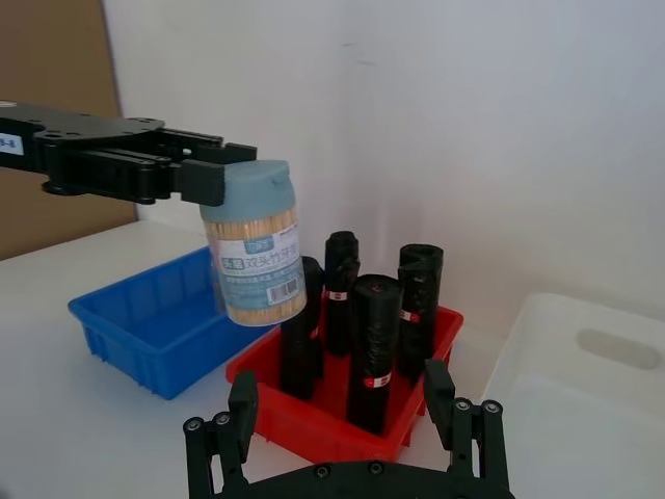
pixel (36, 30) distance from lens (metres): 0.702
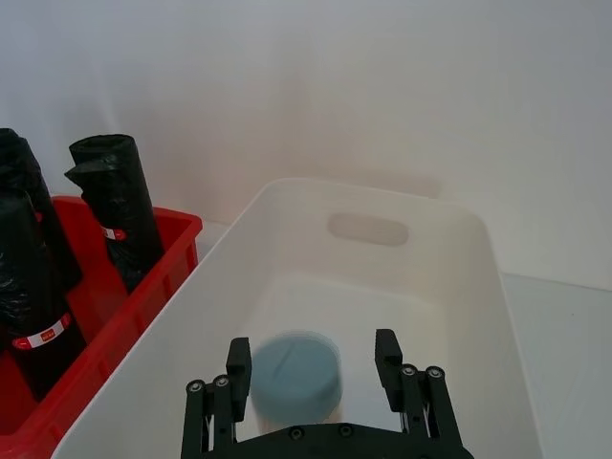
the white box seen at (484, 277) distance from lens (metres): 0.279
